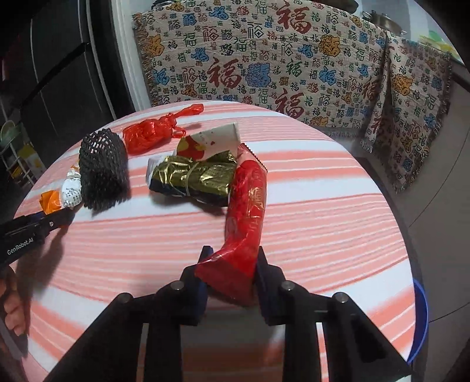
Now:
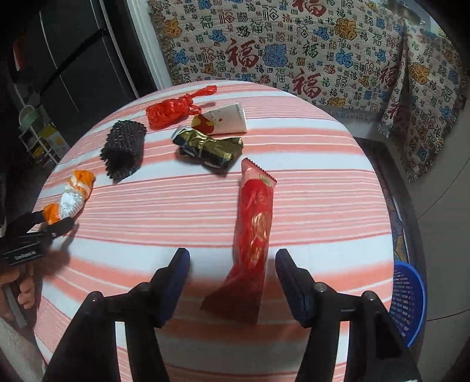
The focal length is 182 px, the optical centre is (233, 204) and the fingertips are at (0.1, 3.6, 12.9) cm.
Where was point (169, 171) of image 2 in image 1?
[153, 208]
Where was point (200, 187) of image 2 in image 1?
[191, 230]
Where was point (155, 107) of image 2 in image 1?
[133, 128]
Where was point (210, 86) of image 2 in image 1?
[196, 105]
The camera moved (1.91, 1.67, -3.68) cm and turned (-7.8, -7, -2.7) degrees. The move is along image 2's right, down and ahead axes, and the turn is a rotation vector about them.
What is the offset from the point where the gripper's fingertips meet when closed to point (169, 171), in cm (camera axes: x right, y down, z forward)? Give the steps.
Match in image 1: (153, 208)
Lens distortion: small
Corrected for the turn = (153, 208) rotated by (7.8, 7, 2.7) degrees = (178, 180)
Parallax in x = 178 − 169 = 9 px, too small to triangulate
Depth by eye ≈ 20.3 cm
Right of the camera ≈ -7.5 cm
Down from the camera ≈ -3.8 cm
Offset = (right, down, depth) − fingertips = (-7.5, -3.8, 20.3) − (0.1, 3.6, 12.9) = (-7.6, -7.4, 7.4) cm
If I closed now, would that point be between the fingertips? no
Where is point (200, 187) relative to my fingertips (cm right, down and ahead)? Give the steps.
Match in image 1: (191, 230)
Lens distortion: small
Corrected for the turn = (191, 230) rotated by (7.8, 7, 2.7) degrees = (214, 203)
Parallax in y = 203 − 187 = 16 px
Pixels from centre = 203 − 204 = -1 px
Depth = (focal length × move down − pixels from centre × move ahead) / parallax = (182 × 1.67 − (-1) × (-3.68)) / 16 = (303.94 − 3.68) / 16 = 300.26 / 16 = 18.8 cm
Right of the camera = (x − centre x) × depth / focal length = (200 − 233) × 18.8 / 182 = -3.4 cm
Down from the camera = (y − centre y) × depth / focal length = (187 − 204) × 18.8 / 182 = -1.8 cm
Offset = (right, down, depth) − fingertips = (-3.4, -1.8, 18.8) − (0.1, 3.6, 12.9) = (-3.5, -5.4, 5.9) cm
If I closed now, would that point be between the fingertips? no
